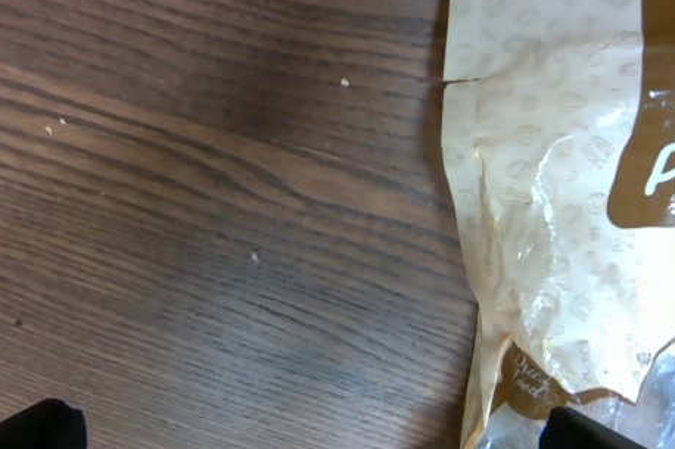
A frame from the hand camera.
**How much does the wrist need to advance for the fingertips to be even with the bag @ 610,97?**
Measured along the approach axis, the fingertips are short of the bag @ 610,97 by 45 mm.

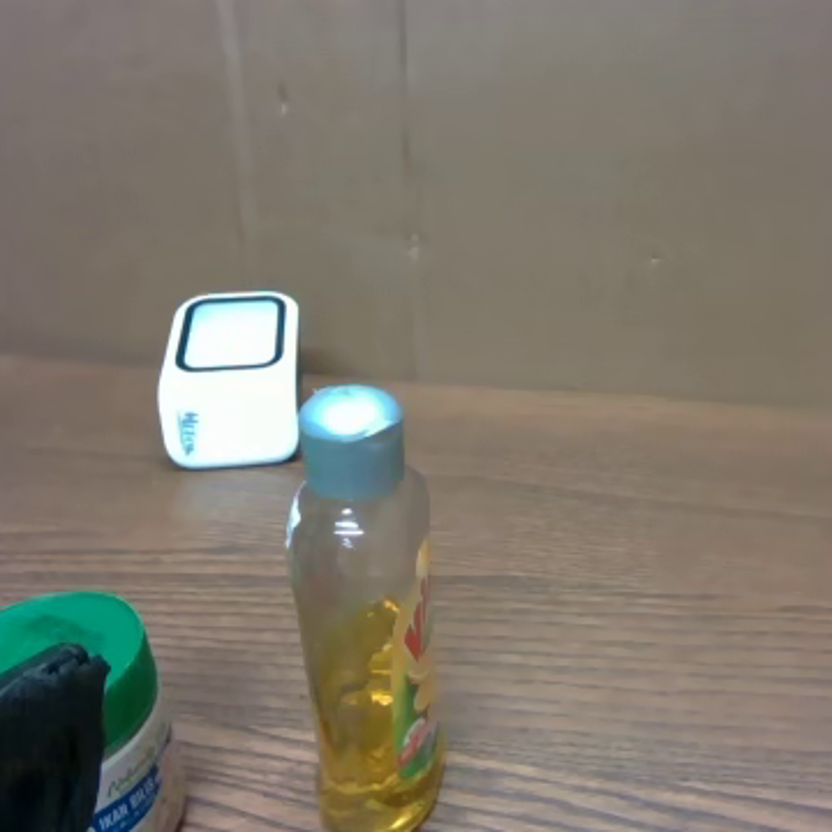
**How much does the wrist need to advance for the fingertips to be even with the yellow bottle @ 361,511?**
Measured along the approach axis, the fingertips are short of the yellow bottle @ 361,511 by 120 mm.

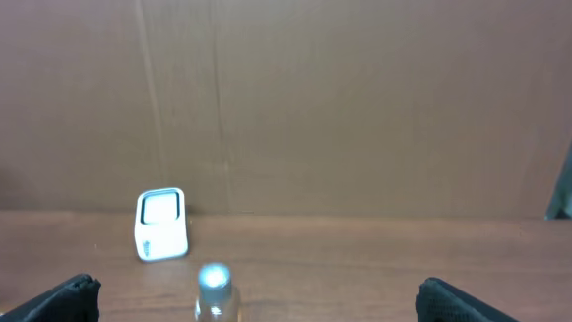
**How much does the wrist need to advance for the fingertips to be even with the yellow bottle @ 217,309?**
Measured along the approach axis, the fingertips are short of the yellow bottle @ 217,309 by 147 mm.

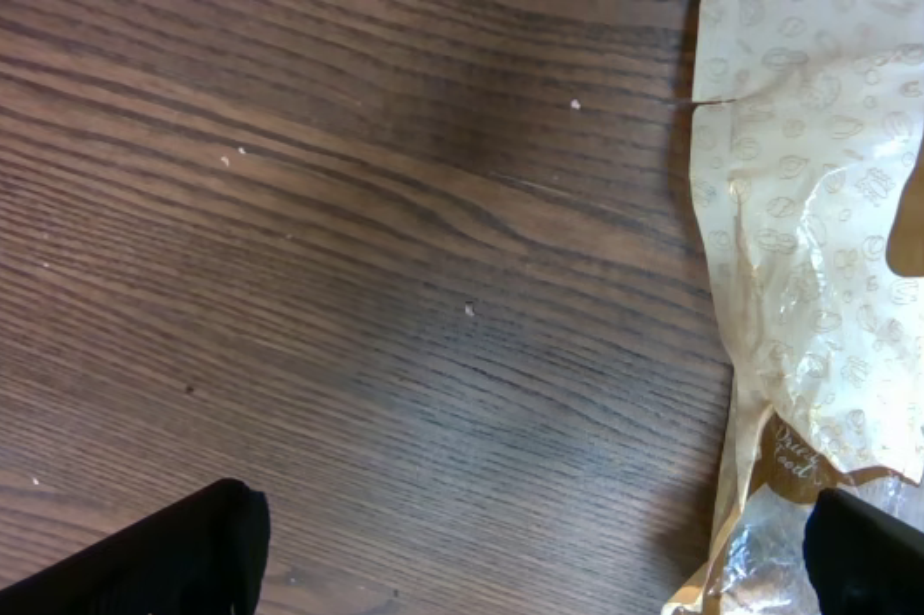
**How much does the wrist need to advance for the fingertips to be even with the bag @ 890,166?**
Measured along the approach axis, the fingertips are short of the bag @ 890,166 by 43 mm.

